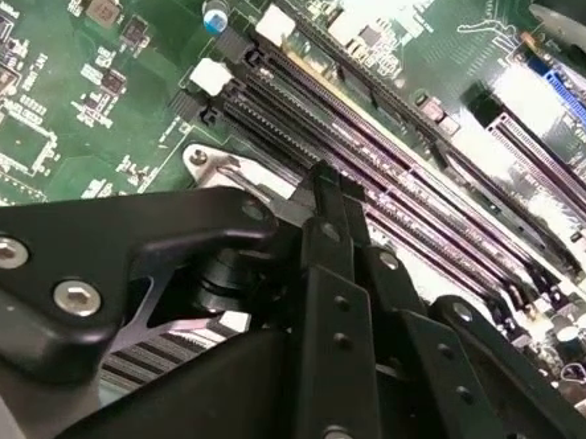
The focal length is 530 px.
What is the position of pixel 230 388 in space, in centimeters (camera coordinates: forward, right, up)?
(7.4, -0.9, -2.4)

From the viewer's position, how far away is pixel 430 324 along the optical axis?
0.099 meters

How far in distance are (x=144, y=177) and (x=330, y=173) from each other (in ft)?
0.199

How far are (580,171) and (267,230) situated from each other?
0.402 ft

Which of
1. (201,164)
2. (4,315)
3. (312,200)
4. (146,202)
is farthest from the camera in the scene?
(201,164)

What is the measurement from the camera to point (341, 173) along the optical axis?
16.8 centimetres

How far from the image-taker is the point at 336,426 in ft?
0.218

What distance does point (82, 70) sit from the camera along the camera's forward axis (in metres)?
0.147

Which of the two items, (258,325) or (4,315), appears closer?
(4,315)

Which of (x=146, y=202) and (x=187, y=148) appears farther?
(x=187, y=148)

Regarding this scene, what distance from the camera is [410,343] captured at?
0.303 feet

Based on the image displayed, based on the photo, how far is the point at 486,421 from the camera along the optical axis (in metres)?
0.079

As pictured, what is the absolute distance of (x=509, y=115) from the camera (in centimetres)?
15.2

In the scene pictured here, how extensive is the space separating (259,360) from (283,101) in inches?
3.52

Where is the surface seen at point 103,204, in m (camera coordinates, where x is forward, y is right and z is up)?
(0.090, -0.033, 0.003)

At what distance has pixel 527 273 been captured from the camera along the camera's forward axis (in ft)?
0.641

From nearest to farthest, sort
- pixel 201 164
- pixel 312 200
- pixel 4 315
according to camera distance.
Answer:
pixel 4 315 < pixel 312 200 < pixel 201 164

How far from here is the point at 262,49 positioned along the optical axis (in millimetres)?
132

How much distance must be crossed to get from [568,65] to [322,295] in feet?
0.265

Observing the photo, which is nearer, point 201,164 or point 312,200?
point 312,200

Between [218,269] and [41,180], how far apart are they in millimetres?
91

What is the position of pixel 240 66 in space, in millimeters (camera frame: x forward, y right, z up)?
(142, -14, 41)

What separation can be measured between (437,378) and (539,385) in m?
0.032
